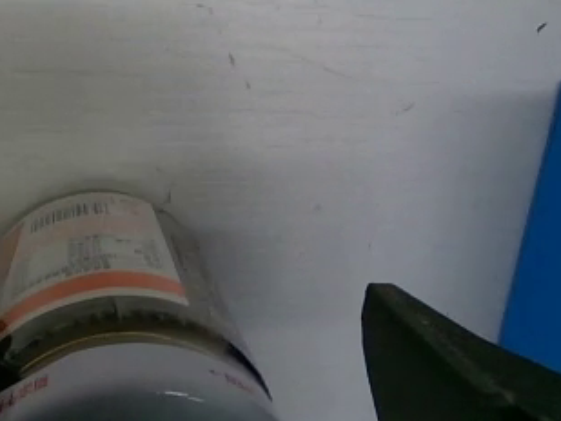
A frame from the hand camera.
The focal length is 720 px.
| the surface at (120, 273) distance from viewpoint | 0.13 m |
| distance camera to the surface at (133, 144) | 0.19 m |
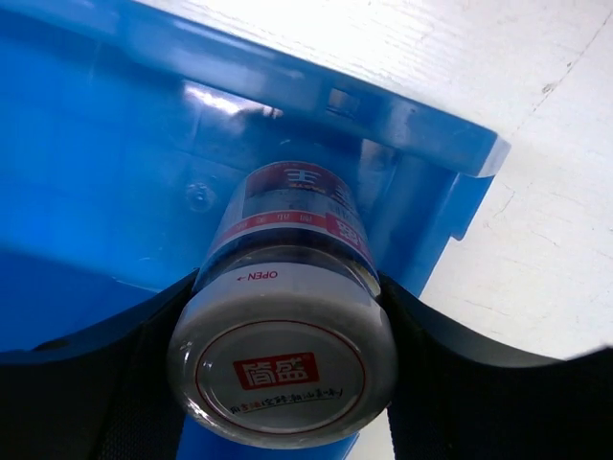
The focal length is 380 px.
| the blue bin at pixel (87, 163) distance from viewpoint | 0.19 m |
| distance camera to the surface at (370, 368) | 0.09 m |
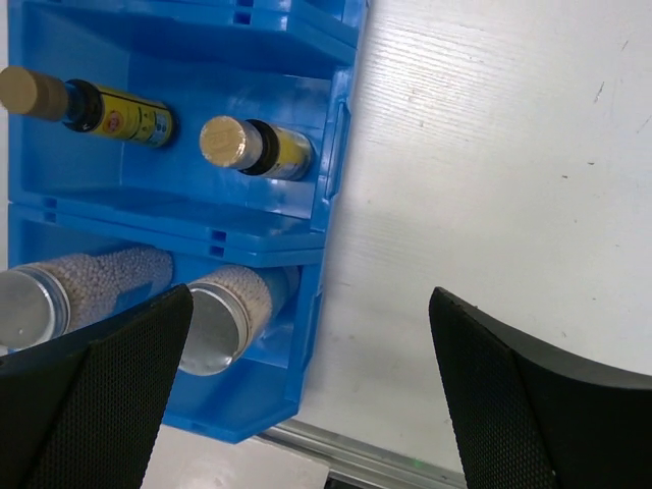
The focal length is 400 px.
| the brown bottles at pixel (260, 148) distance from viewpoint | 0.24 m |
| distance camera to the surface at (159, 55) | 0.36 m |
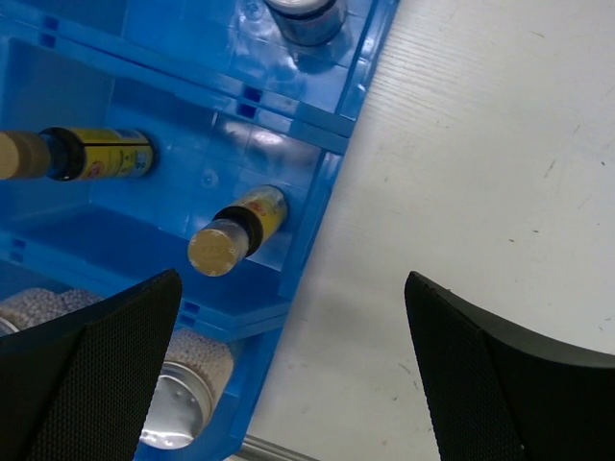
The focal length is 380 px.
| the cylinder at pixel (182, 393) distance from viewpoint | 0.23 m |
| distance camera to the binned jar at pixel (304, 15) | 0.24 m |
